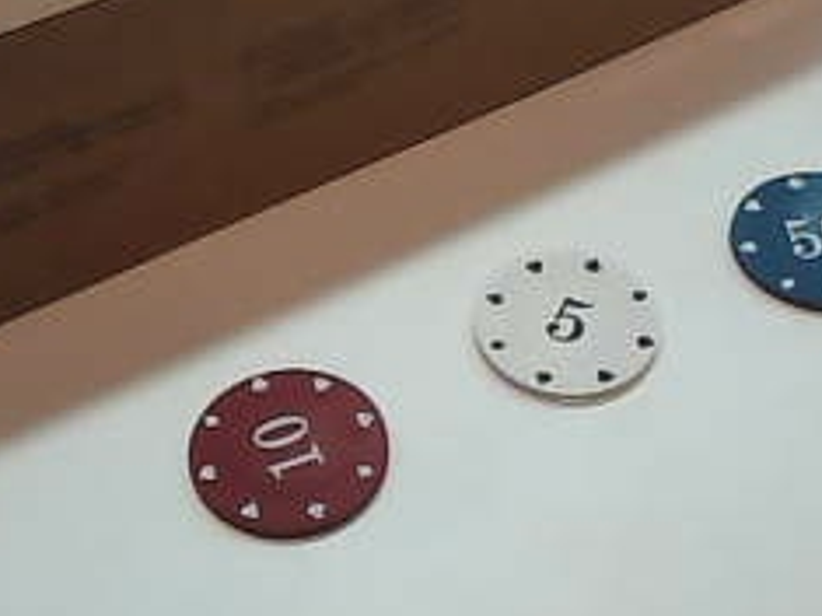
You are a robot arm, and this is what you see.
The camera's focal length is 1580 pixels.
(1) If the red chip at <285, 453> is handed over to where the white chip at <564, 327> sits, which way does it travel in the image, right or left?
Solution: Right
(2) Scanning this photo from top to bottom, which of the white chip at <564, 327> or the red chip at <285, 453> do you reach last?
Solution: The red chip
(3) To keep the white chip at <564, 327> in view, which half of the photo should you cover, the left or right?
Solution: Left
